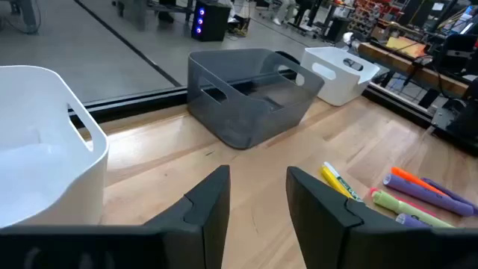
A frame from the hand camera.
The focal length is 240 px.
**What is the current distance between the fingertips and the yellow highlighter, in m? Digits only.**
0.242

**how far is the hand from the lavender marker seen at [393, 181] at the finger tips
Give it in m. Digits only.**
0.311

